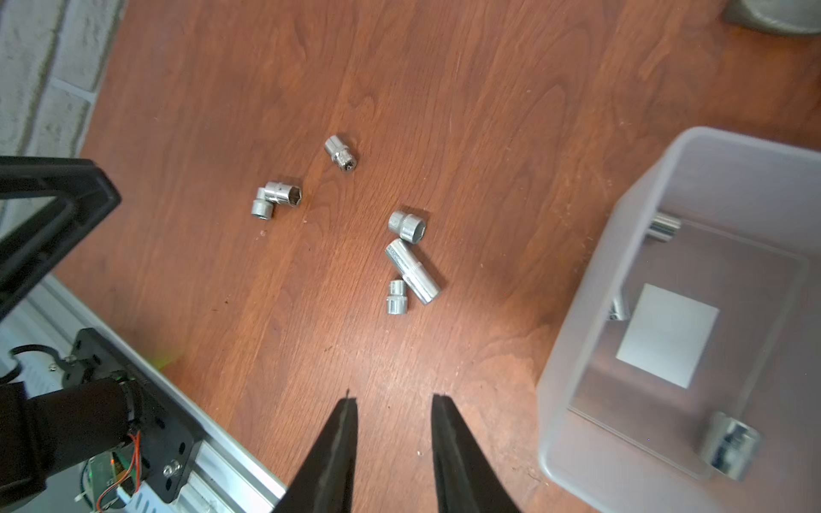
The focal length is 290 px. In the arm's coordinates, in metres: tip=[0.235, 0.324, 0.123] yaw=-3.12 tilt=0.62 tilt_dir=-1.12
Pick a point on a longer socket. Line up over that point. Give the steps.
Longer socket: pixel (417, 278)
Going straight down, the gripper lands at: (445, 344)
Offset right in the picture ≈ -0.017 m
Offset up in the picture ≈ 0.043 m
Picture right, in the arm's axes = (cos(yaw), sin(yaw)) = (cos(-3.12), sin(-3.12)) = (-1.000, -0.022)
Picture up, in the arm's axes = (-sin(yaw), cos(yaw)) = (0.022, -1.000)
Move = offset right × picture right + offset up × picture up = -0.017 × (-1.000, -0.022) + 0.043 × (0.022, -1.000) = (0.018, -0.043) m
Target = tip + move = (0.235, 0.324) + (0.018, -0.043) = (0.253, 0.281) m
Distance to move = √(0.018² + (-0.043)²) = 0.047 m
Already lined up (within 0.02 m)? 0.047 ≥ 0.02, so no
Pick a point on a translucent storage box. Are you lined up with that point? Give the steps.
Translucent storage box: pixel (711, 353)
Going straight down, the gripper lands at: (445, 344)
Offset right in the picture ≈ 0.148 m
Offset up in the picture ≈ 0.006 m, ignoring height (the point only appears below the landing spot because of the viewpoint)
Picture right, in the arm's axes = (cos(yaw), sin(yaw)) = (cos(-3.12), sin(-3.12)) = (-1.000, -0.022)
Picture up, in the arm's axes = (-sin(yaw), cos(yaw)) = (0.022, -1.000)
Move = offset right × picture right + offset up × picture up = 0.148 × (-1.000, -0.022) + 0.006 × (0.022, -1.000) = (-0.148, -0.009) m
Target = tip + move = (0.235, 0.324) + (-0.148, -0.009) = (0.087, 0.315) m
Distance to move = √((-0.148)² + (-0.009)²) = 0.148 m
Lined up (within 0.02 m)? 0.148 ≥ 0.02, so no
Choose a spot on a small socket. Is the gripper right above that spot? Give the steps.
Small socket: pixel (338, 148)
Going straight down, the gripper lands at: (445, 344)
Offset right in the picture ≈ -0.084 m
Offset up in the picture ≈ 0.141 m
Picture right, in the arm's axes = (cos(yaw), sin(yaw)) = (cos(-3.12), sin(-3.12)) = (-1.000, -0.022)
Picture up, in the arm's axes = (-sin(yaw), cos(yaw)) = (0.022, -1.000)
Move = offset right × picture right + offset up × picture up = -0.084 × (-1.000, -0.022) + 0.141 × (0.022, -1.000) = (0.087, -0.139) m
Target = tip + move = (0.235, 0.324) + (0.087, -0.139) = (0.322, 0.185) m
Distance to move = √(0.087² + (-0.139)²) = 0.164 m
Lined up (within 0.02 m)? 0.164 ≥ 0.02, so no
